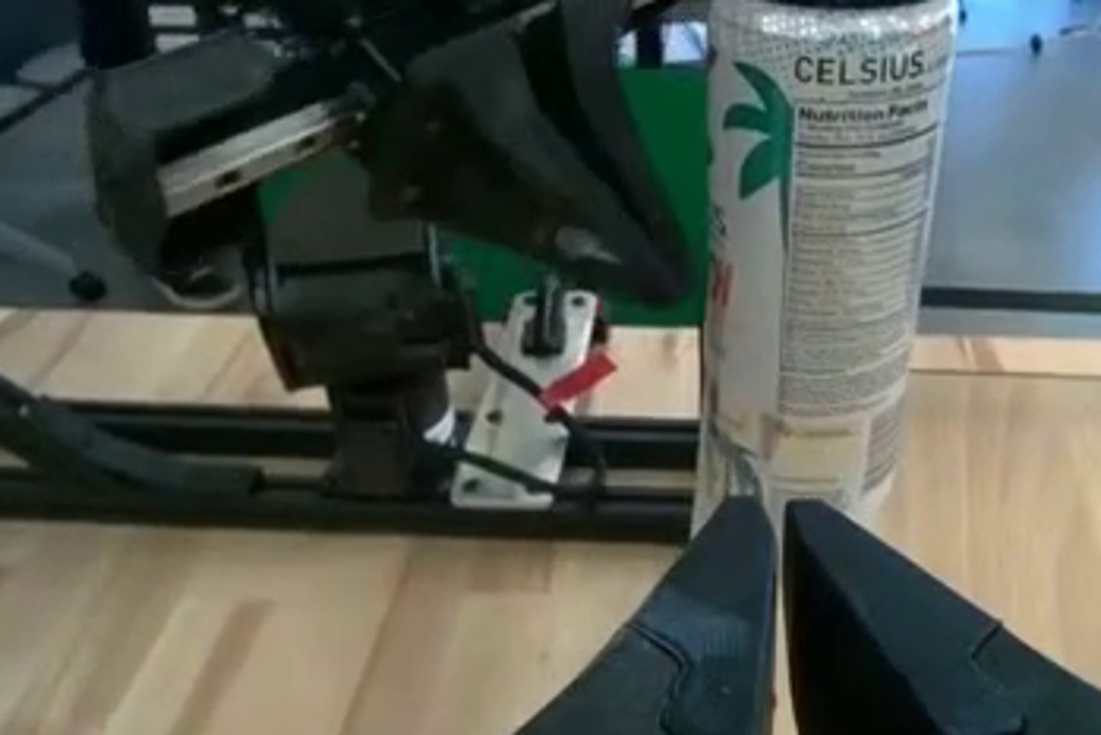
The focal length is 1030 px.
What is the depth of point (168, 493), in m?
0.502
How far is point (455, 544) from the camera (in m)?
0.505
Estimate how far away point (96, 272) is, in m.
2.219
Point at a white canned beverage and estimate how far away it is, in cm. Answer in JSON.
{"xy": [834, 7], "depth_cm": 22.4}
